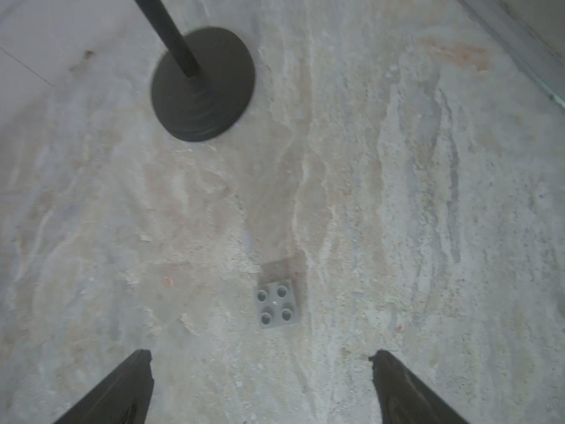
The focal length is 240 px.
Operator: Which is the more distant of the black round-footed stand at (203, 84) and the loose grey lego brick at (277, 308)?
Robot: the black round-footed stand
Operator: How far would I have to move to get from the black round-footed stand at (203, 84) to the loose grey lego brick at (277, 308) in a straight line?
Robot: about 220 millimetres
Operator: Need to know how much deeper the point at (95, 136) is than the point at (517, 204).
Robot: about 82 millimetres
